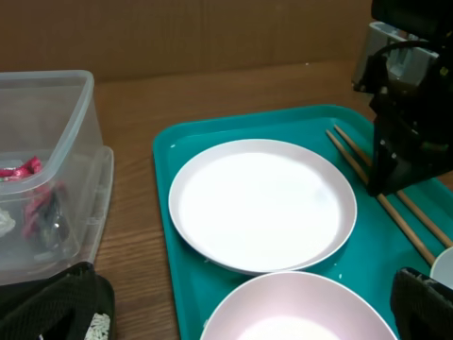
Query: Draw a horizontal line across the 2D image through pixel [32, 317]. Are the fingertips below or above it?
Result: Above.
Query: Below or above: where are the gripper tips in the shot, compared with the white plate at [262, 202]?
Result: Below.
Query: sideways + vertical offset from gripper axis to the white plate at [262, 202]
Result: Right: 1.8 centimeters, then down: 9.9 centimeters.
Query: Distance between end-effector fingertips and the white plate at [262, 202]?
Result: Approx. 22.8 centimeters.
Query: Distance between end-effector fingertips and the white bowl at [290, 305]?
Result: Approx. 13.7 centimeters.
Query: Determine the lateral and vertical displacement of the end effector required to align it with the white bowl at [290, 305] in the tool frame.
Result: Right: 3.2 centimeters, then down: 10.7 centimeters.
